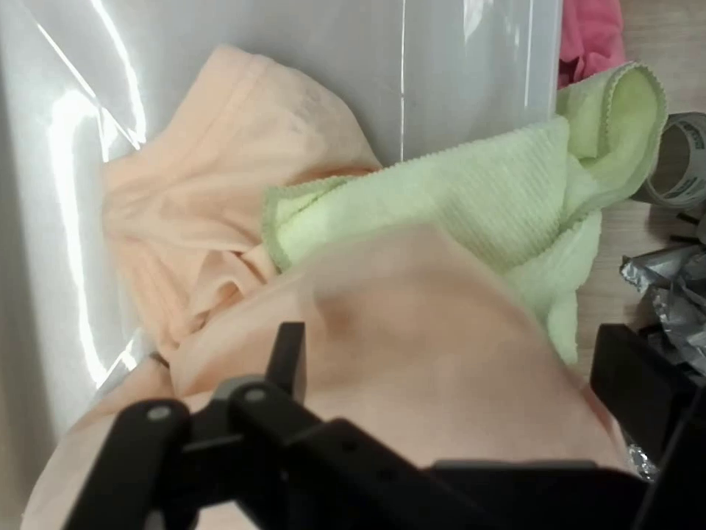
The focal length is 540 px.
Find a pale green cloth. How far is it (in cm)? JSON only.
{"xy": [515, 188], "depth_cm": 18.0}
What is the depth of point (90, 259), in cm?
27.5
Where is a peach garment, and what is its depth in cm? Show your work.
Pixel: (261, 133)
Endpoints: (127, 284), (320, 85)
Size in pixels = sqrt((320 - 127)**2 + (284 - 85)**2) = 277 px
Real size ~ 12.8 cm
Depth = focal length * real size / size in pixels = 540 * 12.8 / 277 = 25.0 cm
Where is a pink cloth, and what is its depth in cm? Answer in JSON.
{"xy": [591, 32], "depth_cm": 48.6}
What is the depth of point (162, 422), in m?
0.10
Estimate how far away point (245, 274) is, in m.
0.23
